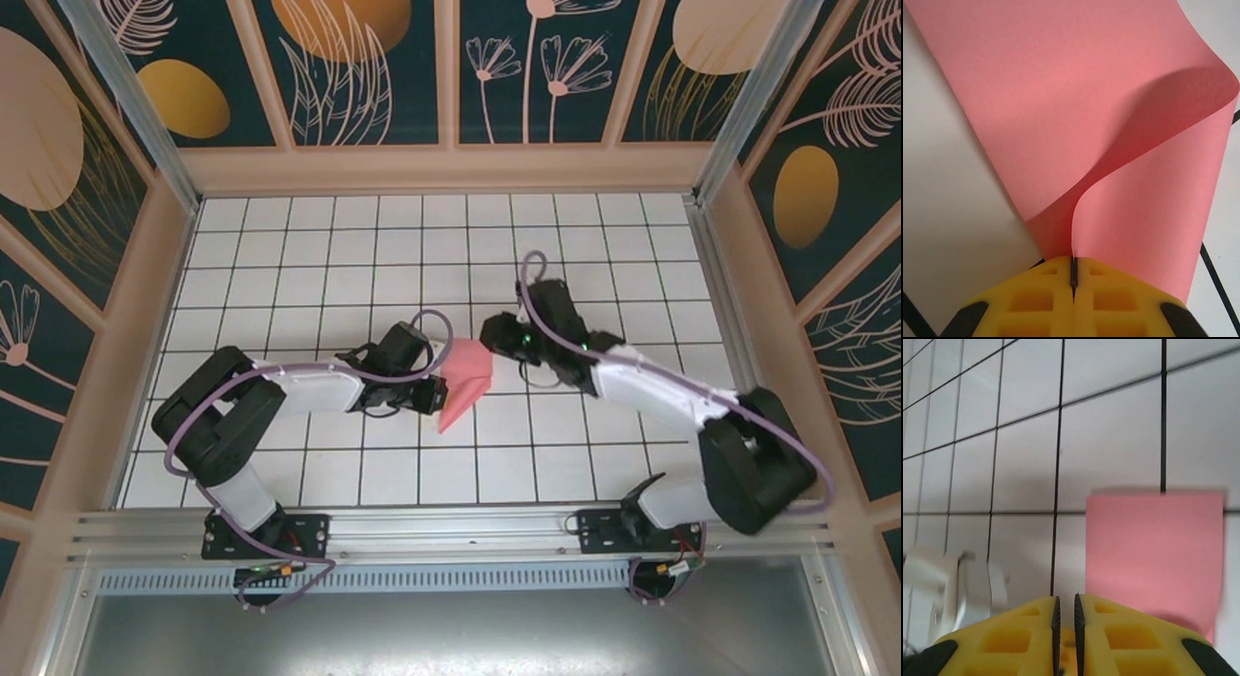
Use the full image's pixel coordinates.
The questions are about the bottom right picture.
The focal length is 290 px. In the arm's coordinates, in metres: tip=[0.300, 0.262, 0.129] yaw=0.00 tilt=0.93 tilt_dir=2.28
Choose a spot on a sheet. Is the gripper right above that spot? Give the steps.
Sheet: at (1153, 559)
Going straight down, the gripper lands at: (1191, 582)
Error right in the image ≈ -0.024 m
Error up in the image ≈ 0.015 m
Image right, in the arm's axes = (cos(yaw), sin(yaw)) = (cos(0.00), sin(0.00)) = (1.000, 0.000)
Image up, in the arm's axes = (-sin(yaw), cos(yaw)) = (0.000, 1.000)
Move = error right × image right + error up × image up = -0.024 × (1.000, 0.000) + 0.015 × (0.000, 1.000) = (-0.024, 0.015) m
Target = tip + move = (0.300, 0.262) + (-0.024, 0.015) = (0.276, 0.277) m
Distance to move = √((-0.024)² + 0.015²) = 0.028 m
Lined up (within 0.02 m)? 0.028 ≥ 0.02, so no
